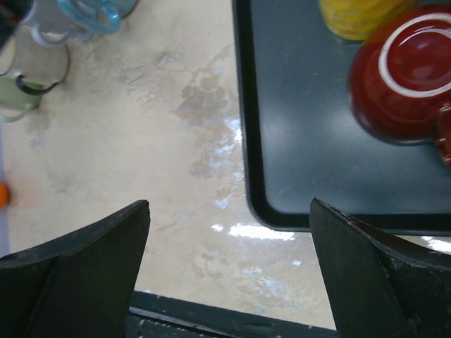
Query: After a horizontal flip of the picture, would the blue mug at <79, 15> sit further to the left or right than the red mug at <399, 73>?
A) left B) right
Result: B
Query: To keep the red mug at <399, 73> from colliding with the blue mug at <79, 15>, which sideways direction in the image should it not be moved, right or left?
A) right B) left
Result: B
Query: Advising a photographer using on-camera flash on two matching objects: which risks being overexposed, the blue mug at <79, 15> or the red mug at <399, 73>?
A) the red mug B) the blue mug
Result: A
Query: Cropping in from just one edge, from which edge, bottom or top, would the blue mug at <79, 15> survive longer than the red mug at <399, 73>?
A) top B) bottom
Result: B
